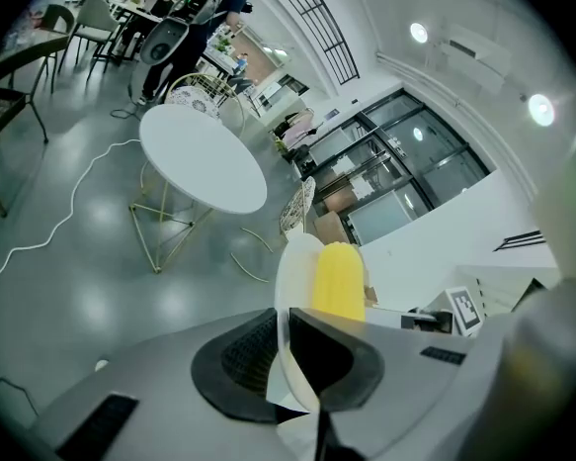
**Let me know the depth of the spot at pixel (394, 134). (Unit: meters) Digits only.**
3.284

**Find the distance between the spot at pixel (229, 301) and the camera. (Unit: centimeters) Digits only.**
89.9

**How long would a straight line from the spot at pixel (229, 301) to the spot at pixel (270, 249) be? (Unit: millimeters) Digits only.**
743

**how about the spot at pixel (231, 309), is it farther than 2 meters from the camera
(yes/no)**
no

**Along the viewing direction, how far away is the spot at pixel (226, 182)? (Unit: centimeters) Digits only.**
42.4

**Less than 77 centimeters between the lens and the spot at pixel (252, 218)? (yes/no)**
no

